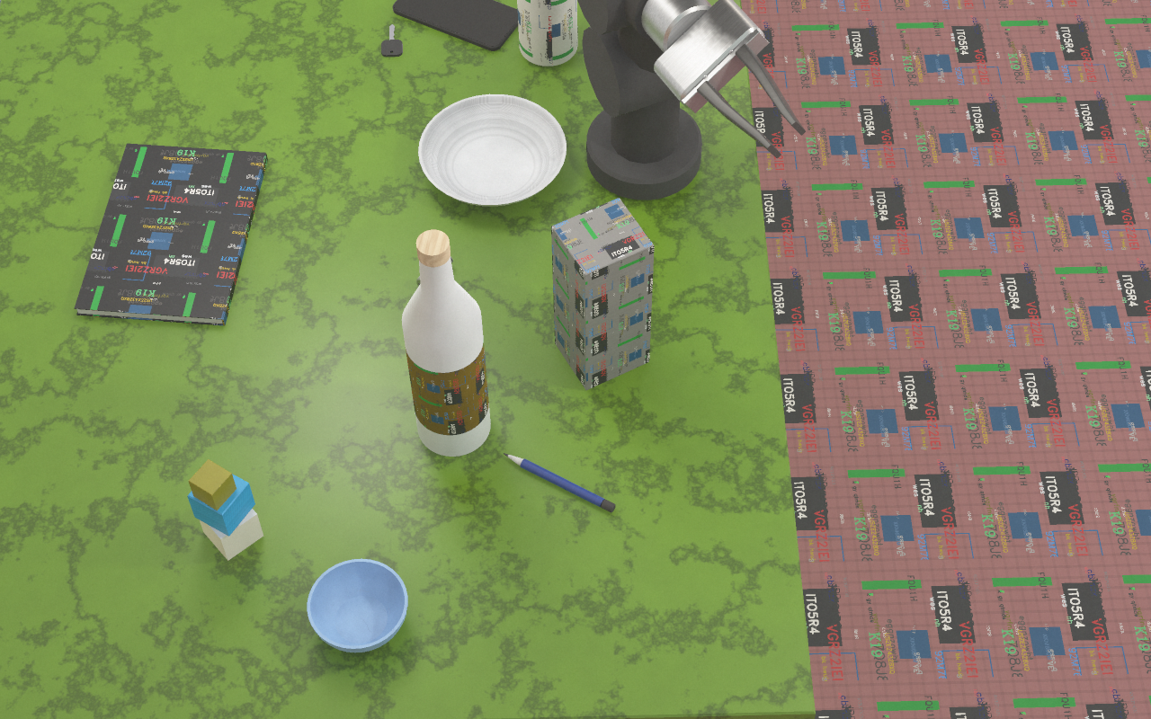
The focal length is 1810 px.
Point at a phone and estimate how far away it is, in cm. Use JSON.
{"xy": [464, 19], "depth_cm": 221.0}
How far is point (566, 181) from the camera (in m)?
2.070
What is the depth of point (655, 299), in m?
1.970
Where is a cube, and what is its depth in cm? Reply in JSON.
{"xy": [212, 484], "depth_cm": 170.6}
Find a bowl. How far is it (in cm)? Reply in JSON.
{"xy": [357, 605], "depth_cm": 175.5}
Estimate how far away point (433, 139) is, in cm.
207.8
